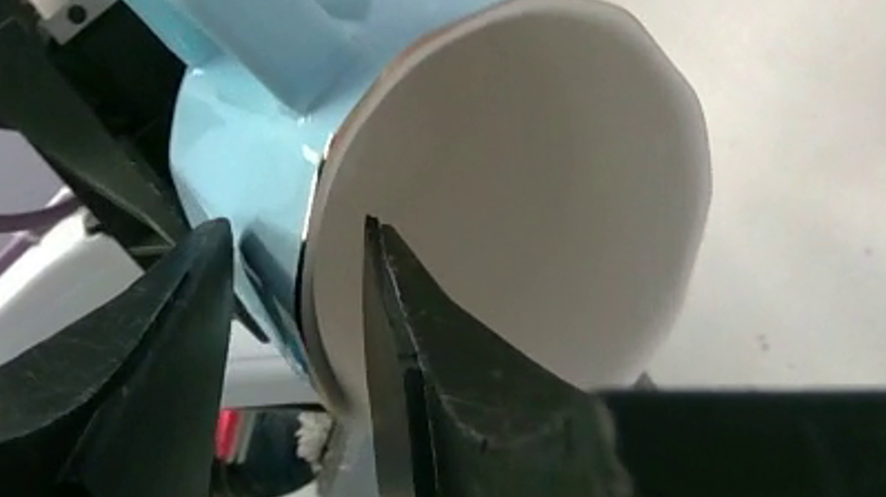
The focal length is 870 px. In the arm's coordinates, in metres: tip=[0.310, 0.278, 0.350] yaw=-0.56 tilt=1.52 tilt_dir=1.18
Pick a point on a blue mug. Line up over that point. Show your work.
Blue mug: pixel (340, 100)
Spot straight below the gripper: (623, 278)
Gap right in the image ≈ 0.026 m (measured parallel to the ground, though from here the point appears left of the landing spot)
Gap up in the image ≈ 0.011 m
Image right, in the arm's axes = (cos(yaw), sin(yaw)) = (cos(-0.56), sin(-0.56)) = (0.847, -0.531)
Image up, in the arm's axes = (-sin(yaw), cos(yaw)) = (0.531, 0.847)
Move = gap right * image right + gap up * image up = 0.026 * (0.847, -0.531) + 0.011 * (0.531, 0.847) = (0.028, -0.004) m
New position = tip + move = (0.310, 0.278) + (0.028, -0.004) = (0.338, 0.274) m
Distance to move = sqrt(0.028^2 + (-0.004)^2) = 0.028 m
Already lined up (within 0.02 m)? 0.028 >= 0.02, so no
